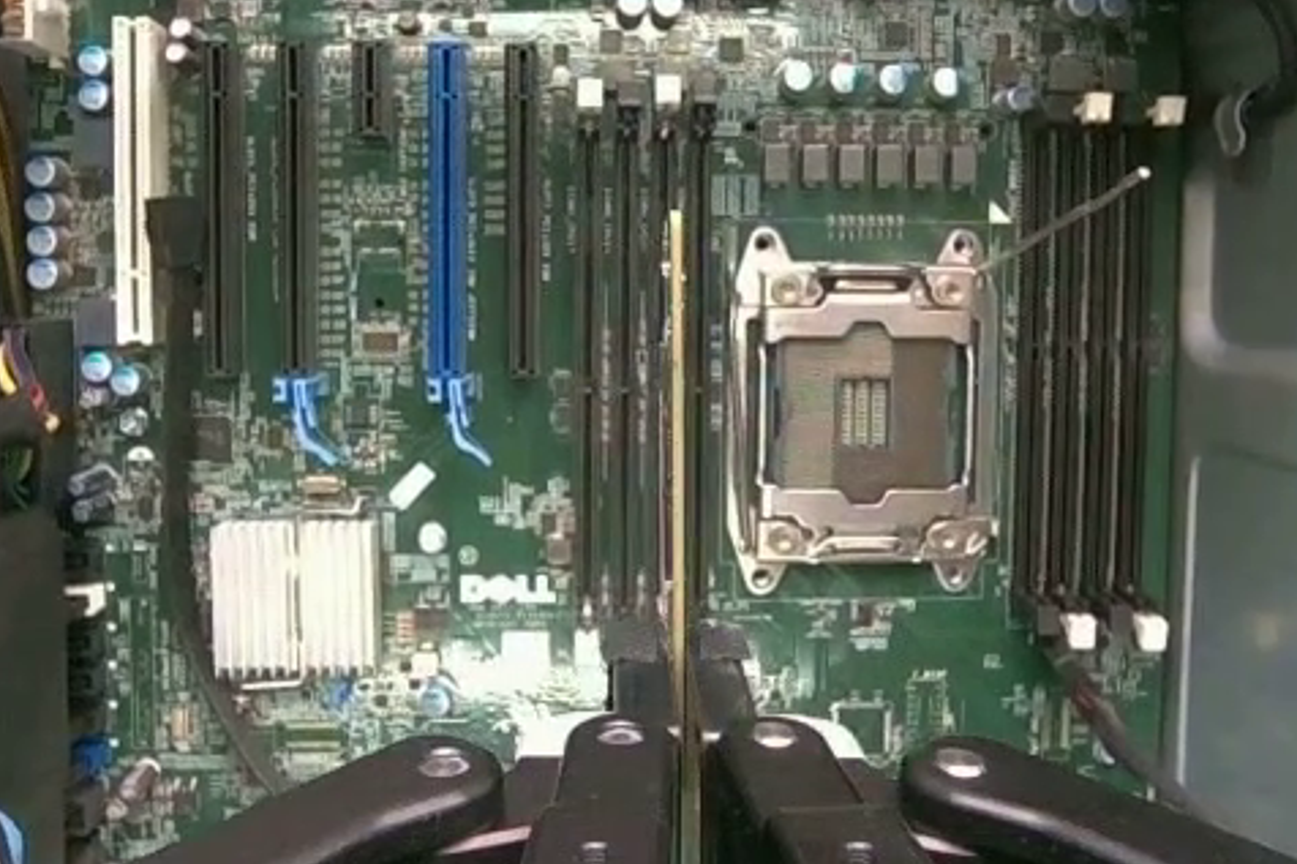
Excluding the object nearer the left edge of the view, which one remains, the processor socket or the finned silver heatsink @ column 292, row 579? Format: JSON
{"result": "the processor socket"}

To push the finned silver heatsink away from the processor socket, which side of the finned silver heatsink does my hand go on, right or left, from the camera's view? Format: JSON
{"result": "right"}

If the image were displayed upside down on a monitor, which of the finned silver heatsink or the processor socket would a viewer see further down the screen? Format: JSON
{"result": "the processor socket"}

